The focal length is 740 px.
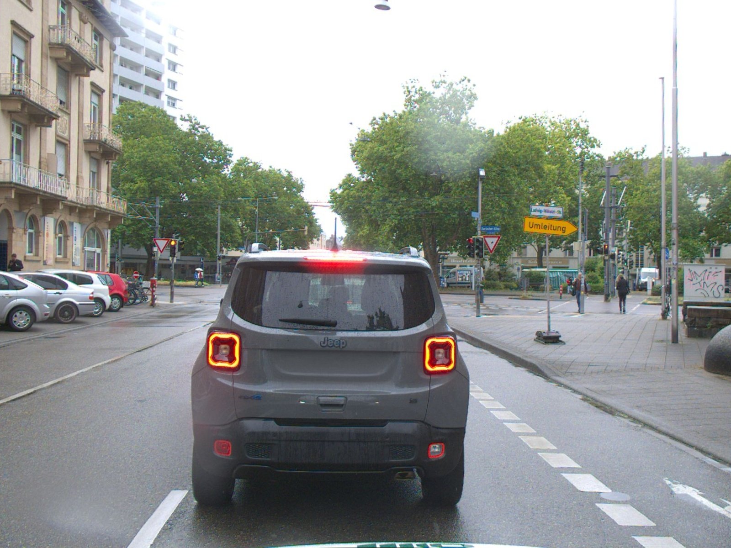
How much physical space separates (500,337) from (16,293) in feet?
40.6

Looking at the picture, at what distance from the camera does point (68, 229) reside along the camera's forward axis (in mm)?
38660

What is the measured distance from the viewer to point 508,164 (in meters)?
73.0

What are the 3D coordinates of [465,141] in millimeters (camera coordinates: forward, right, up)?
(73318, 9973, 12609)

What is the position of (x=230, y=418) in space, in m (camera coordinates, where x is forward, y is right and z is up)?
(4.36, -0.79, -0.81)

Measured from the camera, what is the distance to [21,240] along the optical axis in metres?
33.0

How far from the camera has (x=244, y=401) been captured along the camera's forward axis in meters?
4.34

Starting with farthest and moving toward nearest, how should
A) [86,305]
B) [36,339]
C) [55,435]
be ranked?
[86,305] → [36,339] → [55,435]

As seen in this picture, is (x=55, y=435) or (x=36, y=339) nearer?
(x=55, y=435)

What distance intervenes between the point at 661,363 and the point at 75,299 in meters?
17.2

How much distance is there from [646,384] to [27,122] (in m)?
31.2

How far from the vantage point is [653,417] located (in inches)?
326

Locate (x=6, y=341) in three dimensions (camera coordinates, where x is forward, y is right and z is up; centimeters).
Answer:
(1735, -837, -151)

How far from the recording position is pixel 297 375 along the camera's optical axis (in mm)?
4341

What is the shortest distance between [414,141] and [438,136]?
2583 mm

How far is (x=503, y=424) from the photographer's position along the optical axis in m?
7.78

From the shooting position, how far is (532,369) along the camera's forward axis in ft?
42.0

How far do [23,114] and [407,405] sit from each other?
32.0m

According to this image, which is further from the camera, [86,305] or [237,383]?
[86,305]

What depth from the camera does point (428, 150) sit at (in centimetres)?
7225

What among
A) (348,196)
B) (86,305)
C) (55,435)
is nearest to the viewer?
(55,435)

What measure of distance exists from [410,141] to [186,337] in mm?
55876

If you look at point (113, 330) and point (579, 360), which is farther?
point (113, 330)
